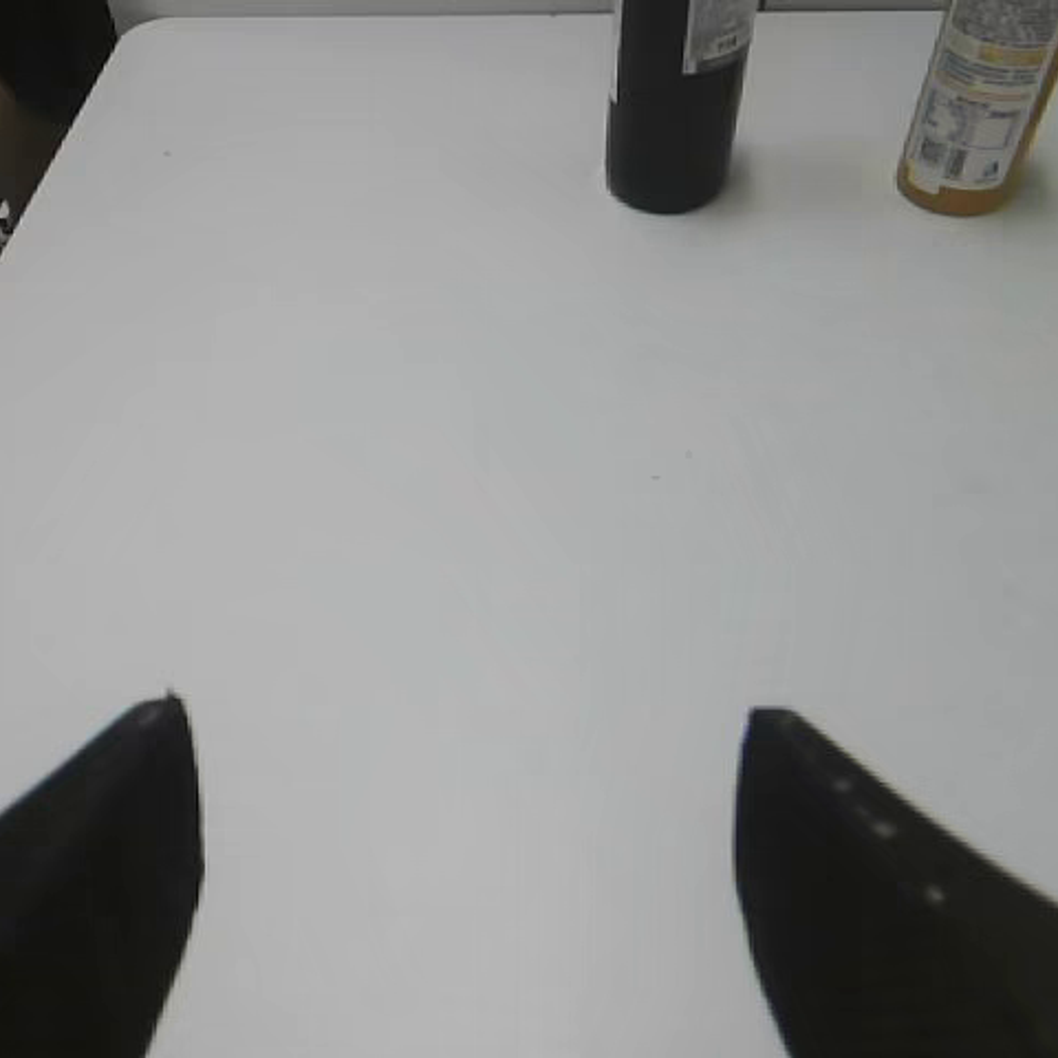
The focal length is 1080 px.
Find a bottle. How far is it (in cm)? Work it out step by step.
Position in the image: (999, 54)
Opposite edges: (928, 74), (1039, 117)
Apparent size = √((1039 − 928)² + (117 − 74)²) = 119 px
Physical size ≈ 5.0 cm
Distance = focal length × physical size / apparent size = 1080 × 5.0 / 119 = 45.4 cm
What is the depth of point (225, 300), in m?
0.512
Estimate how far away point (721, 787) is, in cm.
34.3
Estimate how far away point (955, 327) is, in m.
0.463
